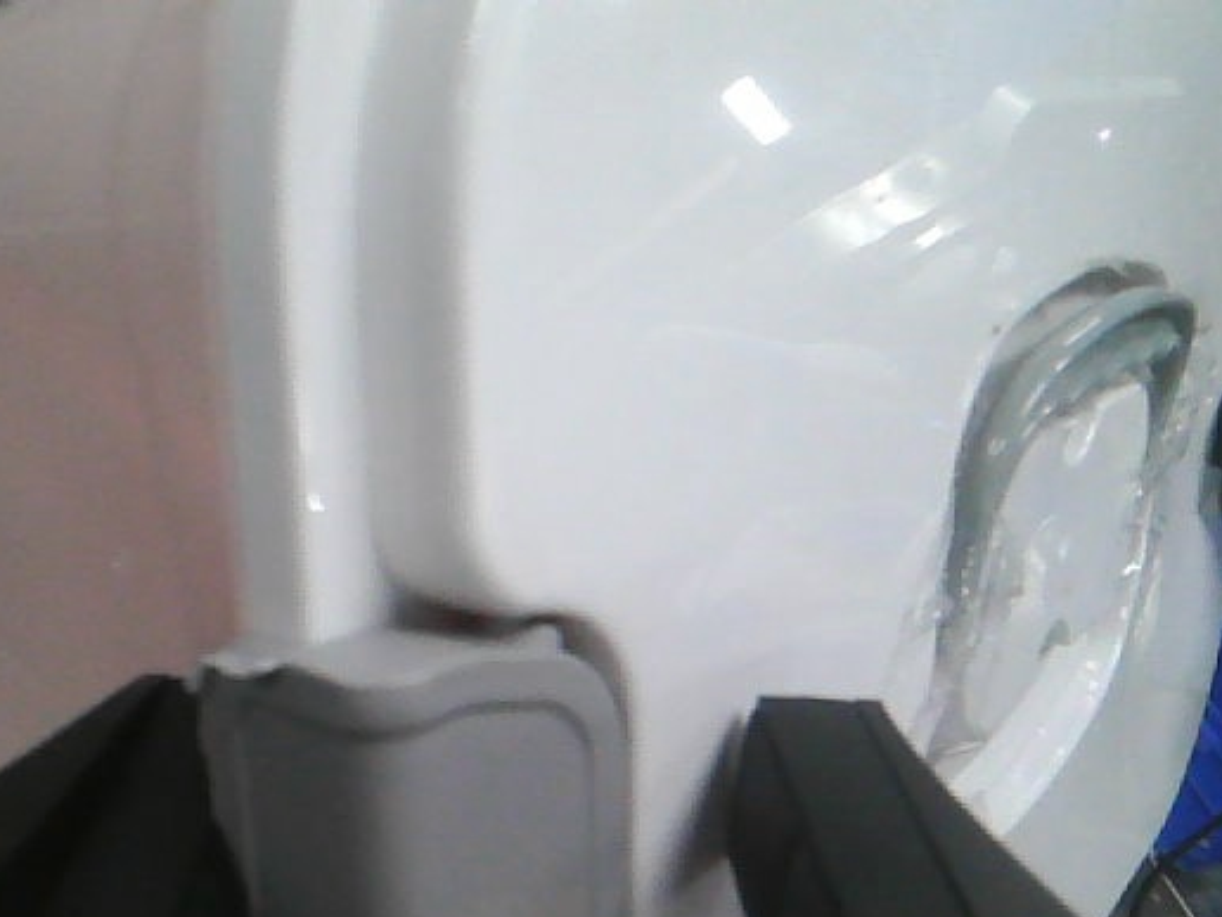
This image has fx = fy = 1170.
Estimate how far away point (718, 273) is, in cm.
10.1
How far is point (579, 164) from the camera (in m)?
0.087
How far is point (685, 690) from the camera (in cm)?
10.7
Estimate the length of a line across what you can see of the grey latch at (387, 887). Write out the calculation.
Real size ≈ 3.2 cm
Opposite edges: (244, 894), (632, 877)
Size in pixels = √((632 - 244)² + (894 - 877)²) = 388 px
